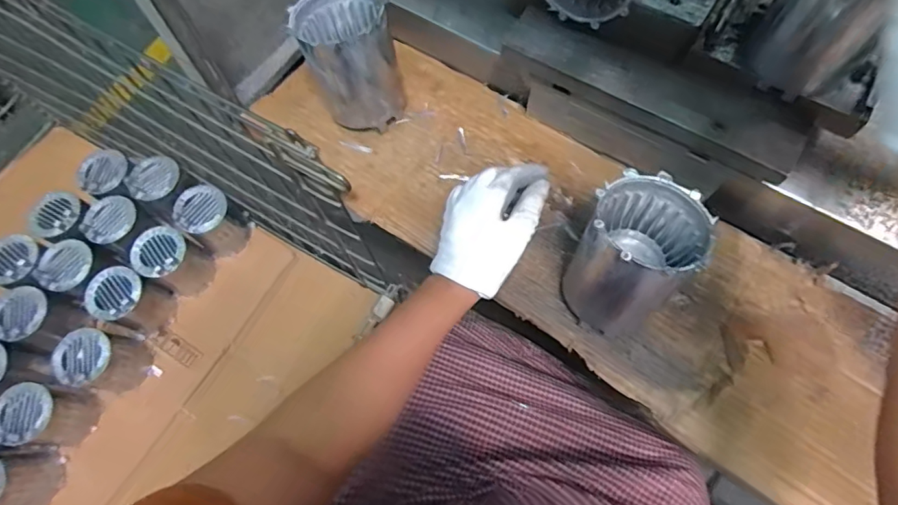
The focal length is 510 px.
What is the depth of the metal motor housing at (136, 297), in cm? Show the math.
Opposite edges: (87, 284), (175, 314)
Physical size ≈ 15.8 cm
Size in pixels = √((175 − 87)² + (314 − 284)²) = 93 px
Distance = focal length × physical size ÷ size in pixels = 510 × 15.8 ÷ 93 = 86.6 cm
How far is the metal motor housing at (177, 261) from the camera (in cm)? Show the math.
Opposite edges: (134, 240), (213, 280)
Physical size ≈ 15.3 cm
Size in pixels = √((213 − 134)² + (280 − 240)²) = 89 px
Distance = focal length × physical size ÷ size in pixels = 510 × 15.3 ÷ 89 = 87.7 cm
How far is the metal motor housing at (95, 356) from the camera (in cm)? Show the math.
Opposite edges: (52, 353), (152, 367)
Physical size ≈ 16.5 cm
Size in pixels = √((152 − 52)² + (367 − 353)²) = 101 px
Distance = focal length × physical size ÷ size in pixels = 510 × 16.5 ÷ 101 = 83.3 cm
